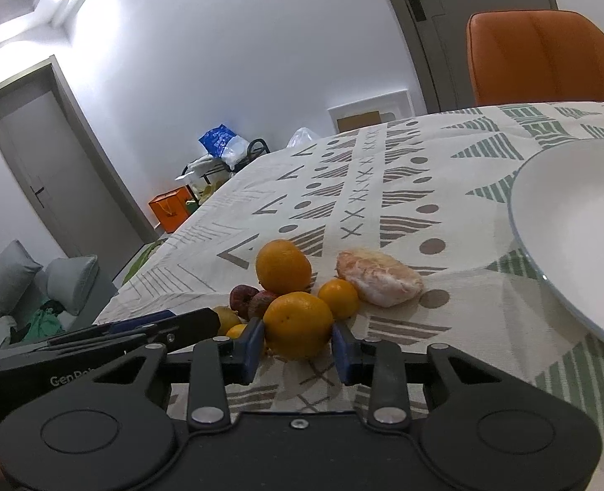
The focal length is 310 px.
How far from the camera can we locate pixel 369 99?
1481mm

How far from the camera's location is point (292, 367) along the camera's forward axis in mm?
172

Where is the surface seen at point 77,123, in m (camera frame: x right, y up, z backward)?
(-1.851, 1.021, -1.929)

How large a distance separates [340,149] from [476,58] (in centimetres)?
38.0

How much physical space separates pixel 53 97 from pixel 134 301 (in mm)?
2718

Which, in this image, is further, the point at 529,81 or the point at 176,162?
the point at 176,162

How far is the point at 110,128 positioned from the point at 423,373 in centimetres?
289.0

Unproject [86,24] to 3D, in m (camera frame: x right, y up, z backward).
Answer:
(-1.716, 1.782, -1.540)

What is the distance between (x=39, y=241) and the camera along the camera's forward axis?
171.5cm

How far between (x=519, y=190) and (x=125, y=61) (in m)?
2.510

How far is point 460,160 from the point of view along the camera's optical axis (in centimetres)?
27.2

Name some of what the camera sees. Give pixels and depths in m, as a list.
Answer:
- peeled citrus (379,281): 0.176 m
- white plate (562,222): 0.151 m
- orange (298,324): 0.128 m

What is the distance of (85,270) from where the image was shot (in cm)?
125.1

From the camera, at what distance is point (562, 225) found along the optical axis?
150mm

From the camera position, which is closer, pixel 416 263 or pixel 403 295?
pixel 403 295

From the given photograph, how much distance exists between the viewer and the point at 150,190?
2.505 metres

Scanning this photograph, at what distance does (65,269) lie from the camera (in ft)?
4.335
